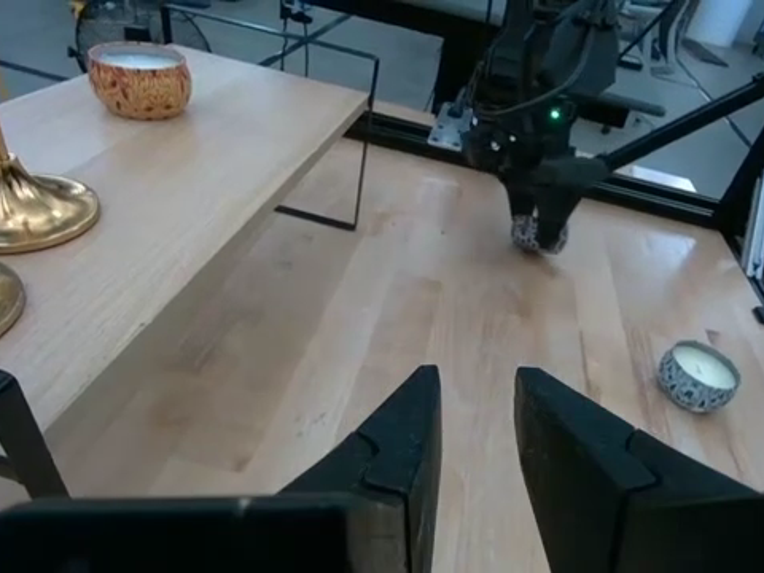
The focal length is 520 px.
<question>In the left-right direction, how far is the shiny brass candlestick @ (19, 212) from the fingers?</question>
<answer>7.7 inches to the left</answer>
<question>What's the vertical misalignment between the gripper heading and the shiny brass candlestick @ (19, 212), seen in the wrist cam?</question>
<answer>0.4 inches up</answer>
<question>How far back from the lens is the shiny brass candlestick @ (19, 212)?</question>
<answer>~9.2 inches</answer>
